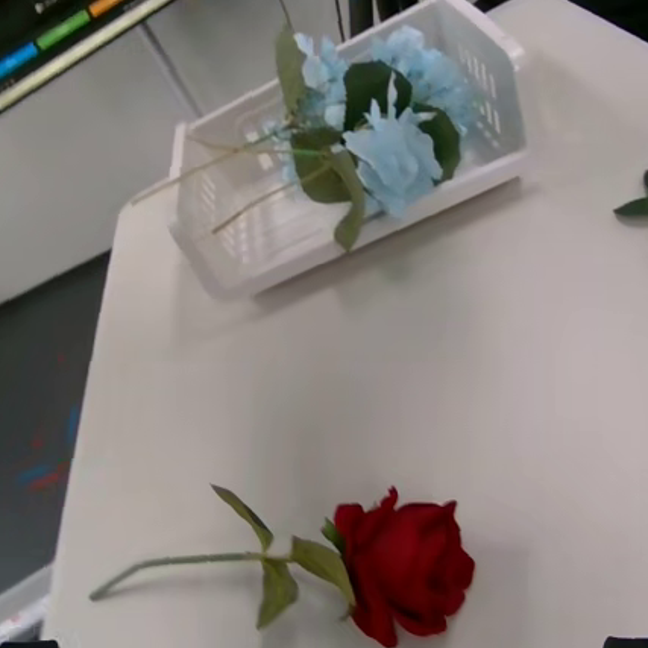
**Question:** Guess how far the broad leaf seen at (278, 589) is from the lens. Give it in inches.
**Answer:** 15 inches

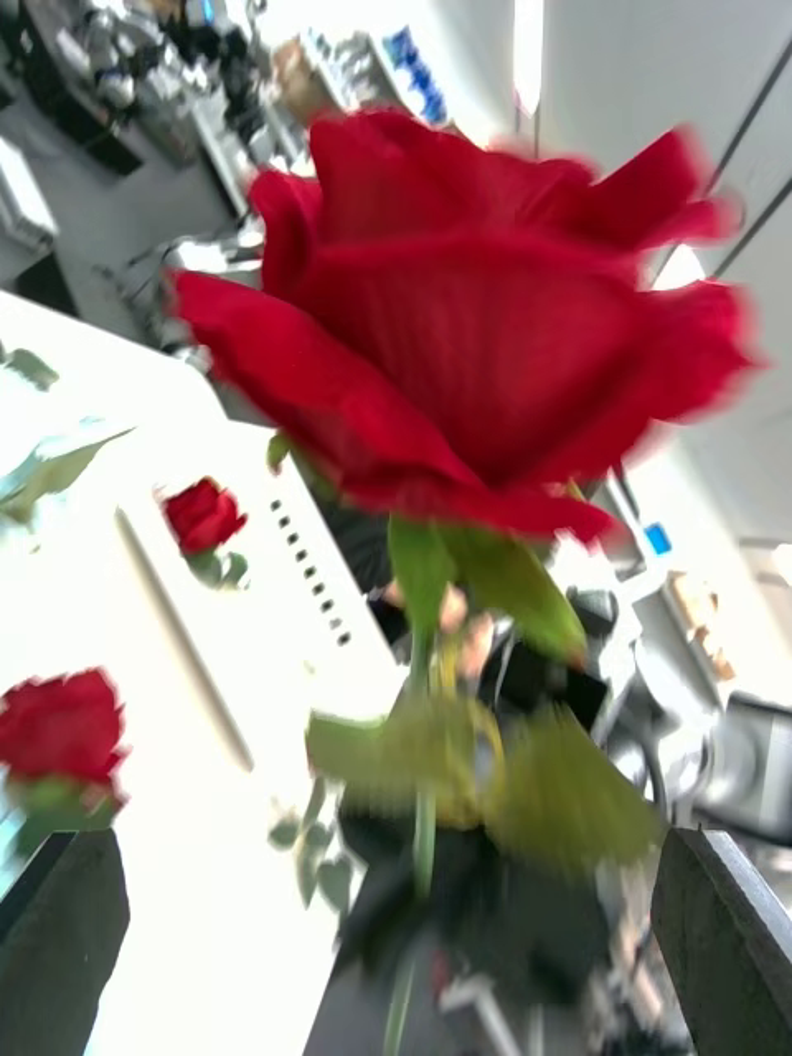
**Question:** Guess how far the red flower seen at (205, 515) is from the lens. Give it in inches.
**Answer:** 26 inches

